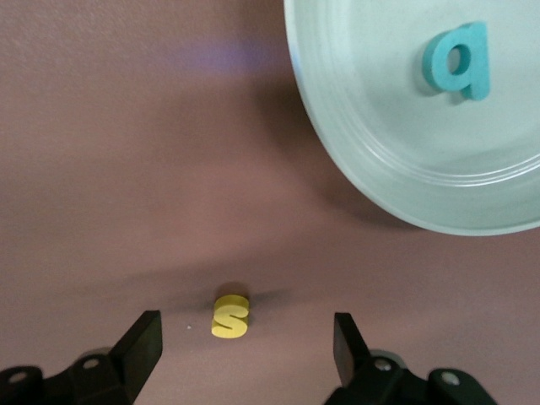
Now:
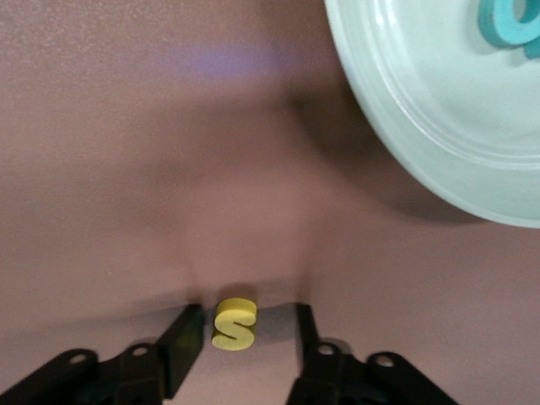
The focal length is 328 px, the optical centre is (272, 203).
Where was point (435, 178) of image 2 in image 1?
[387, 199]
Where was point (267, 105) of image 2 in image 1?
[253, 140]
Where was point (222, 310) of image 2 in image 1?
[219, 305]
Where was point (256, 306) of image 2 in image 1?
[248, 299]
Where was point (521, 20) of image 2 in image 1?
[454, 73]
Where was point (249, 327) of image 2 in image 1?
[242, 319]
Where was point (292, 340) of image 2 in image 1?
[279, 328]
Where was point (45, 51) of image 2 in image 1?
[72, 103]
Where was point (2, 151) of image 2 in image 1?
[36, 182]
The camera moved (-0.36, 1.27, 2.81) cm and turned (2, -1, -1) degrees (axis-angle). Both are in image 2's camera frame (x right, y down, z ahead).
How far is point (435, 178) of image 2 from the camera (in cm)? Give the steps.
Match in image 1: (387, 199)
Lens distortion: small
Without the rotation = (387, 199) rotated by (-2, 1, 1) degrees = (393, 213)
Disparity in x = 393 - 435 = -42 px
Pixels from centre = 393 - 272 = 121 px
Depth = (focal length * move right - pixels from centre * move ahead) / disparity = (328 * (-0.36) - 121 * 2.81) / (-42) = (-118.08 - 340.01) / (-42) = -458.09 / (-42) = 10.9 cm
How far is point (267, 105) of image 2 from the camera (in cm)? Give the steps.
Match in image 1: (253, 140)
Lens distortion: small
Without the rotation = (253, 140) rotated by (-2, 1, 1) degrees = (260, 152)
Disparity in y = 152 - 105 = 47 px
Pixels from centre = 152 - 203 = -51 px
Depth = (focal length * move down - pixels from centre * move ahead) / disparity = (328 * 1.27 - (-51) * 2.81) / 47 = (416.56 - (-143.31)) / 47 = 559.87 / 47 = 11.9 cm
